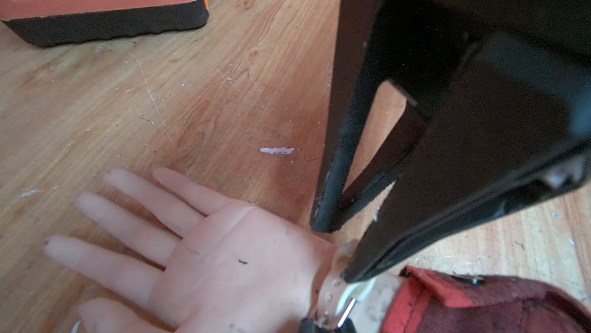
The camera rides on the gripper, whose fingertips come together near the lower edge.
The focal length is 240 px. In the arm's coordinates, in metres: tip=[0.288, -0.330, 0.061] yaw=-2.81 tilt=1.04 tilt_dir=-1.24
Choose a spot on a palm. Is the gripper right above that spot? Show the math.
Palm: pixel (261, 277)
Where the gripper would land: (326, 329)
Error right in the image ~ -0.031 m
Error up in the image ~ 0.021 m
Image right, in the arm's axes = (cos(yaw), sin(yaw)) = (cos(-2.81), sin(-2.81)) = (-0.946, -0.326)
Image up, in the arm's axes = (-sin(yaw), cos(yaw)) = (0.326, -0.946)
Move = error right * image right + error up * image up = -0.031 * (-0.946, -0.326) + 0.021 * (0.326, -0.946) = (0.036, -0.010) m
New position = tip + move = (0.288, -0.330) + (0.036, -0.010) = (0.324, -0.340) m
Distance to move = sqrt(0.036**2 + (-0.010)**2) = 0.037 m
Lined up (within 0.02 m)? 0.037 >= 0.02, so no
